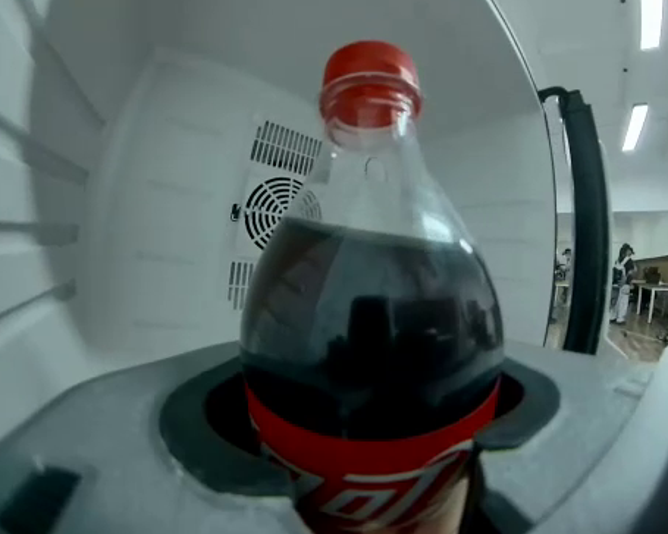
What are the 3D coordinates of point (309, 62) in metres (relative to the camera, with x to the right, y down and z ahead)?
(-0.029, -0.181, 0.150)

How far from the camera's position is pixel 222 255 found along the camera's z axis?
0.204 meters

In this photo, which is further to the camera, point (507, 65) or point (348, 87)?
point (507, 65)

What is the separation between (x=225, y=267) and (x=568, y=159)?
1.202 feet

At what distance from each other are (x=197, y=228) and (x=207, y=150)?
0.072 metres

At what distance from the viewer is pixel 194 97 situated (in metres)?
0.158

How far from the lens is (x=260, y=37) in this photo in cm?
12.2

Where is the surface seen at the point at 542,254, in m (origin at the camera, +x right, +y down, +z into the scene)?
(0.198, -0.004, 0.159)

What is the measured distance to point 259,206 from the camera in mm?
210

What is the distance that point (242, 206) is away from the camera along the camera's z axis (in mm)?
204

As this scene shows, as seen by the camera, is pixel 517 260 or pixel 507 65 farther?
pixel 517 260

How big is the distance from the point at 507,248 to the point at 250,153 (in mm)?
280

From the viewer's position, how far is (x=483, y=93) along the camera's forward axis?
14.0 centimetres

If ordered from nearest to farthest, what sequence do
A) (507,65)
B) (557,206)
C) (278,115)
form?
(507,65), (557,206), (278,115)

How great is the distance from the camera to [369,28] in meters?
0.104

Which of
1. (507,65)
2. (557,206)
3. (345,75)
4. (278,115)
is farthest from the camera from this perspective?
(278,115)

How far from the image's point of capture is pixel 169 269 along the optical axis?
0.592ft

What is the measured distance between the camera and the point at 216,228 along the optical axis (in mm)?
196

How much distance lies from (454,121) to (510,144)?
2.76 inches

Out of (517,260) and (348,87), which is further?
(517,260)

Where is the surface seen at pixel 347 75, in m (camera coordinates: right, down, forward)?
(0.003, -0.075, 0.068)

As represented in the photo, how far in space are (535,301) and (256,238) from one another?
0.280 m

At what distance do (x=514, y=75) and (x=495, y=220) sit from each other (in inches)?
5.78
